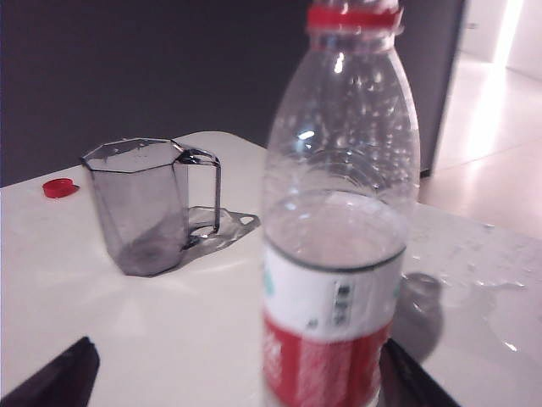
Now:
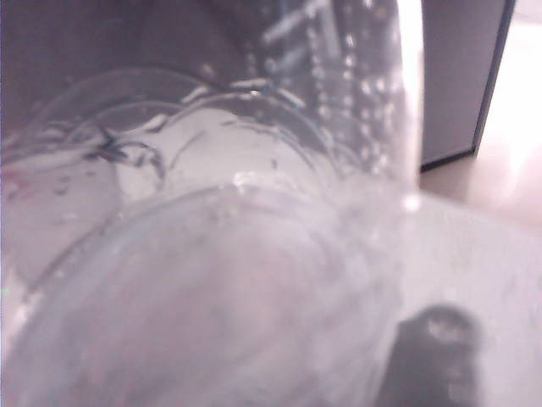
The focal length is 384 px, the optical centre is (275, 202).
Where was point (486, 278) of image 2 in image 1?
[439, 248]
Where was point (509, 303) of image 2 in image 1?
[455, 262]
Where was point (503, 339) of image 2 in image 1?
[451, 282]
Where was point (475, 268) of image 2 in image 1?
[431, 242]
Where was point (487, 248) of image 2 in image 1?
[439, 229]
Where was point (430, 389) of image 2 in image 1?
[405, 311]
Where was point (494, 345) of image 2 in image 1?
[445, 286]
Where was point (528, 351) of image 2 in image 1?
[468, 289]
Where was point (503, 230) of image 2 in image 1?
[450, 218]
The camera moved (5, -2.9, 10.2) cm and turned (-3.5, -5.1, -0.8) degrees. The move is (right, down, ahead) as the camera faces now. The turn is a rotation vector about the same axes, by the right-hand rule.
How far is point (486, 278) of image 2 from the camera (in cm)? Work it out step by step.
Same point in image 1: (439, 248)
Lens distortion: small
Without the rotation = (439, 248) rotated by (3.5, 5.1, 0.8) degrees = (479, 228)
Shift in y = 228 − 278 = -50 px
Pixels from centre = 228 − 202 = 26 px
Depth = (focal length × move down − pixels from centre × move ahead) ÷ shift = (384 × (-2.9) − 26 × 10.2) ÷ (-50) = (-1113.6 − 265.2) ÷ (-50) = -1378.8 ÷ (-50) = 27.6 cm
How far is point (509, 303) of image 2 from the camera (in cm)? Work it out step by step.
Same point in image 1: (455, 262)
Lens distortion: small
Without the rotation = (455, 262) rotated by (3.5, 5.1, 0.8) degrees = (496, 243)
Shift in y = 243 − 303 = -60 px
Pixels from centre = 243 − 202 = 41 px
Depth = (focal length × move down − pixels from centre × move ahead) ÷ shift = (384 × (-2.9) − 41 × 10.2) ÷ (-60) = (-1113.6 − 418.2) ÷ (-60) = -1531.8 ÷ (-60) = 25.5 cm
